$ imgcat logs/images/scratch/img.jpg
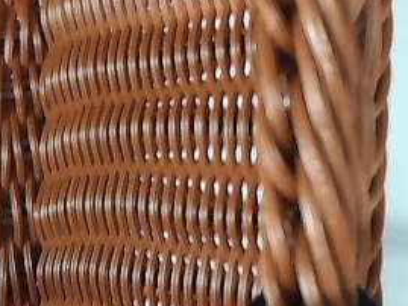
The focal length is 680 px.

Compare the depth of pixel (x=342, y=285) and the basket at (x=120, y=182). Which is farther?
It would be the basket at (x=120, y=182).
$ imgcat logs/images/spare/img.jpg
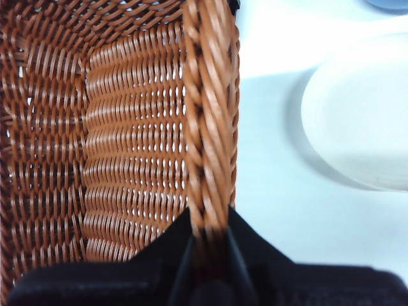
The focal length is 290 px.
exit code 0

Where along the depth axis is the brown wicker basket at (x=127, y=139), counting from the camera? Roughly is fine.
The brown wicker basket at (x=127, y=139) sits about 0.22 meters away.
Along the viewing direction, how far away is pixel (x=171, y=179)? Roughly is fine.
0.19 meters from the camera.
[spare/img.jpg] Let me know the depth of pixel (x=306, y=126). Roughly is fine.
Estimated at 0.37 meters.
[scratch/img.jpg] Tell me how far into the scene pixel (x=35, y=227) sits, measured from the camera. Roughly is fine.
Maybe 0.27 meters.
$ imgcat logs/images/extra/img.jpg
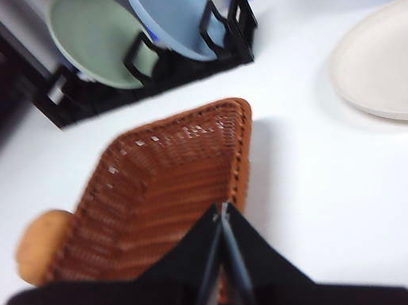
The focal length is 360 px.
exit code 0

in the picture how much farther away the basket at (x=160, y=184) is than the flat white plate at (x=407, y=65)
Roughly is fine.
By about 0.07 meters.
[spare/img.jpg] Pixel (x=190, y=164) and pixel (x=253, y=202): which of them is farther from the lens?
The more distant is pixel (x=253, y=202).
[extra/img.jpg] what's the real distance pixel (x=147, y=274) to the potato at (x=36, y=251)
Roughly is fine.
Best guess: 0.35 meters.
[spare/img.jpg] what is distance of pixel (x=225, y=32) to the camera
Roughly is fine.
It's roughly 0.10 meters from the lens.
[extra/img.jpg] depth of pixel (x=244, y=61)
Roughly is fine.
Somewhere near 0.52 meters.
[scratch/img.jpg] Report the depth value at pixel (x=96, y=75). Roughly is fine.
It's roughly 0.24 meters from the lens.
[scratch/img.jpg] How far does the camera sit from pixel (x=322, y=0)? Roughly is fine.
Pixel (x=322, y=0) sits about 0.10 meters away.
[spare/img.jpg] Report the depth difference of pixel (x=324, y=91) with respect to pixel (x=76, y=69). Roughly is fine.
Looks like 0.11 meters.
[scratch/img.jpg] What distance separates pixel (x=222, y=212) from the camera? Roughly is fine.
Roughly 0.20 meters from the viewpoint.
